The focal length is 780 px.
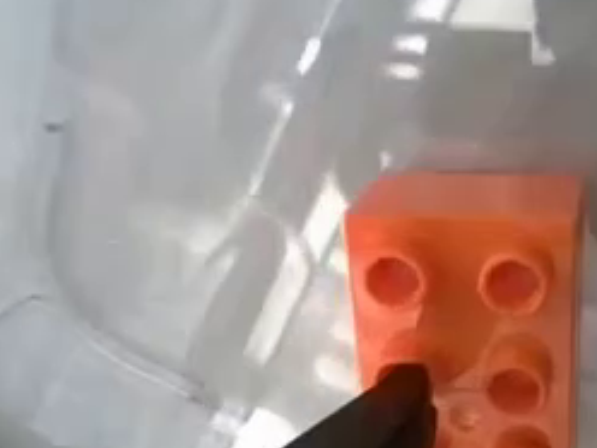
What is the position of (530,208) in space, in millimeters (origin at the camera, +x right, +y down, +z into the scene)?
(31, -2, 102)

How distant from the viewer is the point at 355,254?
4.16 inches

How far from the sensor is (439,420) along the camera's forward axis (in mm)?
108

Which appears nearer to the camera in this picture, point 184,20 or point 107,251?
point 184,20

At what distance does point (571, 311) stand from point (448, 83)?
0.043 meters

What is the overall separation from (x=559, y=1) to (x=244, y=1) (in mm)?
50

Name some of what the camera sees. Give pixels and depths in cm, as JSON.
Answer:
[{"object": "orange brick", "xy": [470, 364], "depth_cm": 10.4}]

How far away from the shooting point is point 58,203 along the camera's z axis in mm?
158

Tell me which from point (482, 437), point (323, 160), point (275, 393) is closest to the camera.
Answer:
point (482, 437)

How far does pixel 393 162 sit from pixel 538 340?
42 millimetres

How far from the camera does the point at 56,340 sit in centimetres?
17.1

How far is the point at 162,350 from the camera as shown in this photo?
163 millimetres

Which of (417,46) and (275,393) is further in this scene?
(275,393)

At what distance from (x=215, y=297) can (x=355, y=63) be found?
0.174 feet

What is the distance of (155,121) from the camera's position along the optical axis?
144mm

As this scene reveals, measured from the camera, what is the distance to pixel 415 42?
0.401 ft

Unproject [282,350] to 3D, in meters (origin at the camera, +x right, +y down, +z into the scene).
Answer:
(-0.002, 0.024, 0.152)

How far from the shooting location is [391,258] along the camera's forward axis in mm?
105
